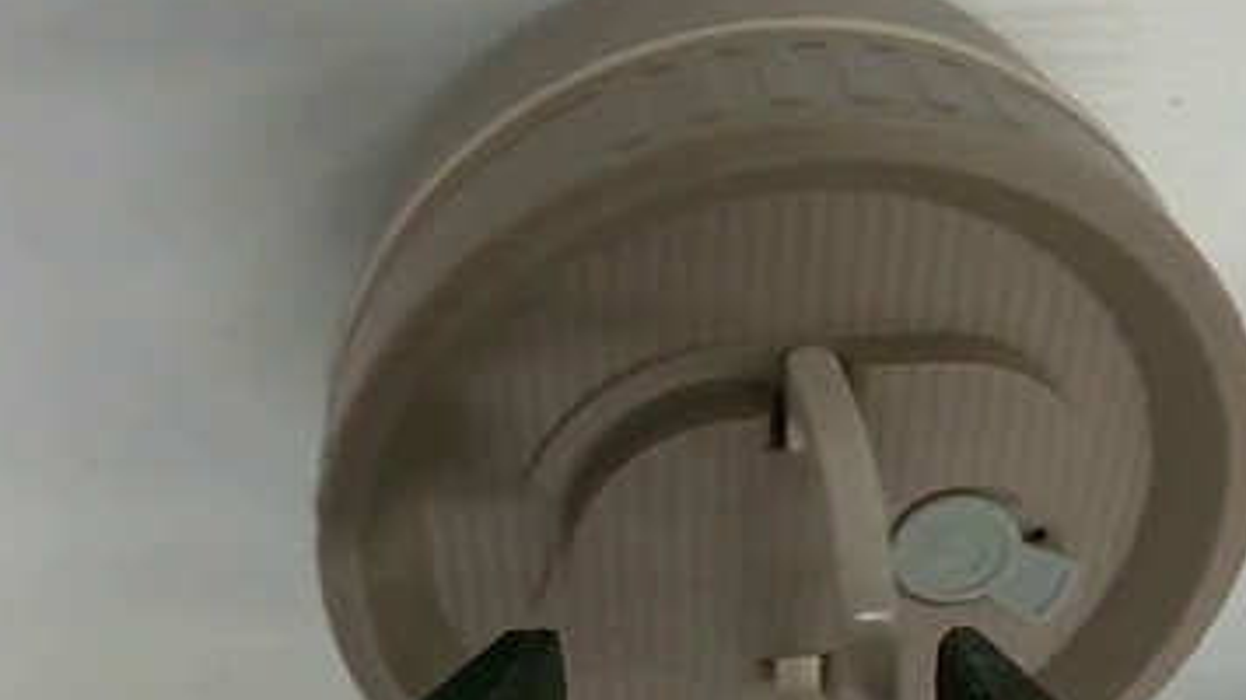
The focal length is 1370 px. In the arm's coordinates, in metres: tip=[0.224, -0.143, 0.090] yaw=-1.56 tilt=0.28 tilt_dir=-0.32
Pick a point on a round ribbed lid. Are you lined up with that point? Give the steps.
Round ribbed lid: at (719, 169)
Where the gripper would land: (728, 569)
Gap right in the picture: about 0.001 m
Gap up in the picture: about 0.049 m
Picture right, in the arm's axes = (cos(yaw), sin(yaw)) = (cos(-1.56), sin(-1.56)) = (0.011, -1.000)
Picture up, in the arm's axes = (-sin(yaw), cos(yaw)) = (1.000, 0.011)
Move = gap right * picture right + gap up * picture up = 0.001 * (0.011, -1.000) + 0.049 * (1.000, 0.011) = (0.049, 0.000) m
Goal = tip + move = (0.224, -0.143) + (0.049, 0.000) = (0.273, -0.143) m
Length of the move = sqrt(0.049^2 + 0.000^2) = 0.049 m
Lined up (within 0.02 m)? 0.049 >= 0.02, so no
